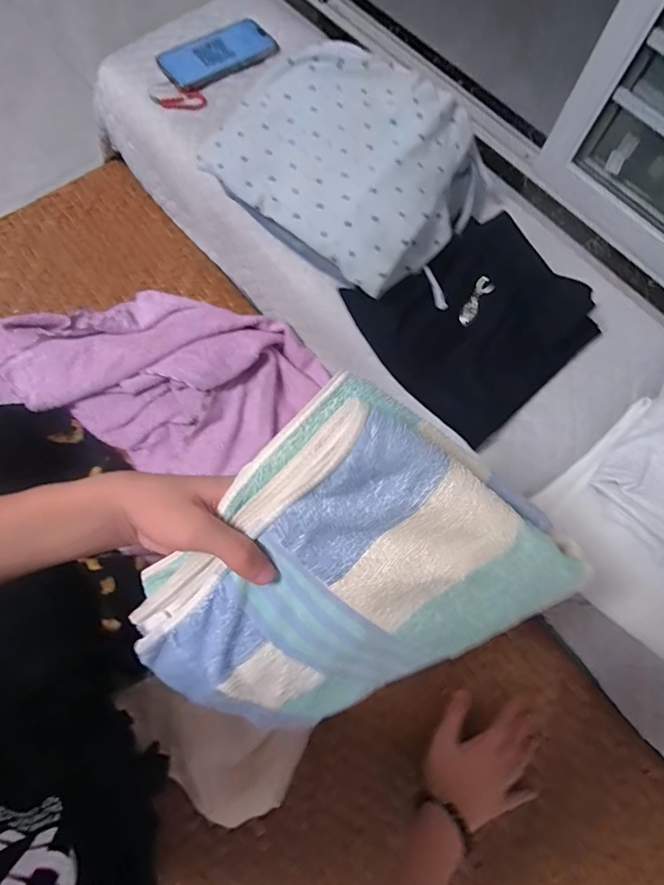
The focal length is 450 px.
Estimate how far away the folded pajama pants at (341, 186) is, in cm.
51.2
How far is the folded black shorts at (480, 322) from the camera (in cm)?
50.5
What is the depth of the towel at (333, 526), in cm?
27.0
